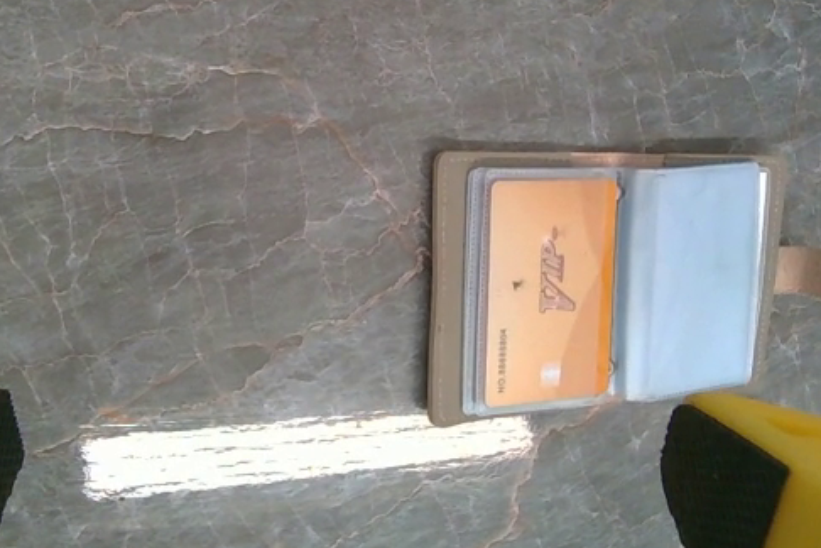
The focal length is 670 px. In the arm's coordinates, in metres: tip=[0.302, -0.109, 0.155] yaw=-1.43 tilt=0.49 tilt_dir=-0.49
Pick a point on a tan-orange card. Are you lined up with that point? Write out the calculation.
Tan-orange card: pixel (553, 225)
Spot straight below the gripper: (222, 251)
Offset right in the picture ~ 0.123 m
Offset up in the picture ~ 0.005 m
Picture right, in the arm's axes = (cos(yaw), sin(yaw)) = (cos(-1.43), sin(-1.43)) = (0.140, -0.990)
Picture up, in the arm's axes = (-sin(yaw), cos(yaw)) = (0.990, 0.140)
Move = offset right * picture right + offset up * picture up = 0.123 * (0.140, -0.990) + 0.005 * (0.990, 0.140) = (0.022, -0.121) m
New position = tip + move = (0.302, -0.109) + (0.022, -0.121) = (0.324, -0.230) m
Length of the move = sqrt(0.022**2 + (-0.121)**2) = 0.123 m
Lined up (within 0.02 m)? 0.123 >= 0.02, so no
